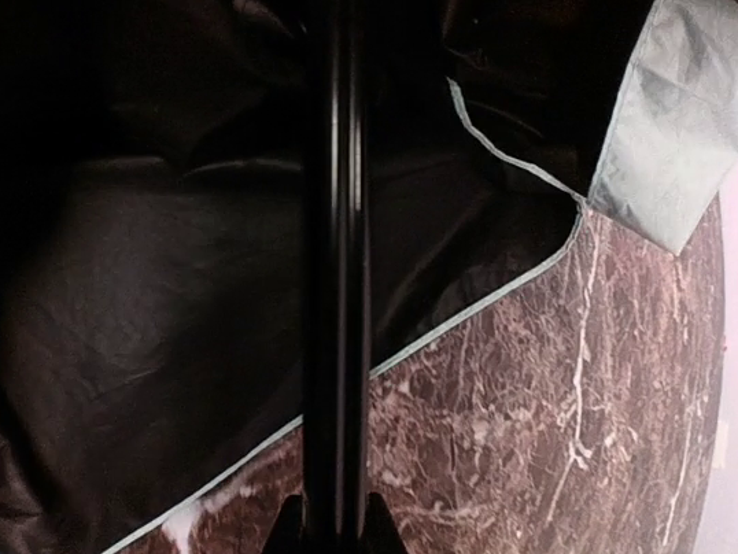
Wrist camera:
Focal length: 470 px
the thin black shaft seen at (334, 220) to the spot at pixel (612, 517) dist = 13.4 inches
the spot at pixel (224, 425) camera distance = 5.3 inches
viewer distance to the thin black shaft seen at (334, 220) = 2.7 inches
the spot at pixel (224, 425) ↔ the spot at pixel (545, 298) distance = 6.7 inches
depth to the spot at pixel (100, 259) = 4.7 inches
